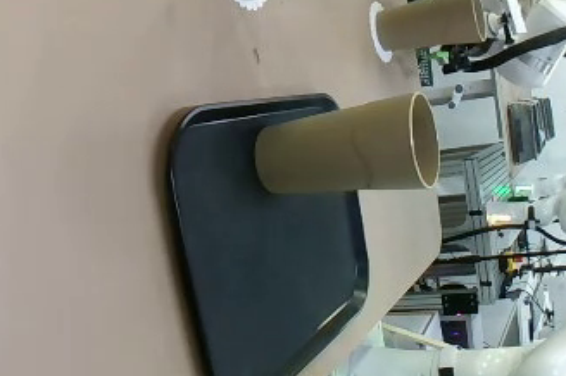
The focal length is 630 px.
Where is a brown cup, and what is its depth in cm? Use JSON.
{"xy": [377, 145], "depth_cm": 52.0}
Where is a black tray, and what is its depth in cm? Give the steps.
Position in the image: (273, 264)
Endpoints: (242, 103), (299, 371)
Apparent span = sqrt((299 - 242)^2 + (371 - 103)^2) = 274 px
True span: about 26.3 cm
Distance from the camera = focal length * true span / apparent span = 630 * 26.3 / 274 = 60.5 cm
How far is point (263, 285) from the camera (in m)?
0.574
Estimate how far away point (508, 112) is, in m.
2.335
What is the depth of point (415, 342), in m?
1.125
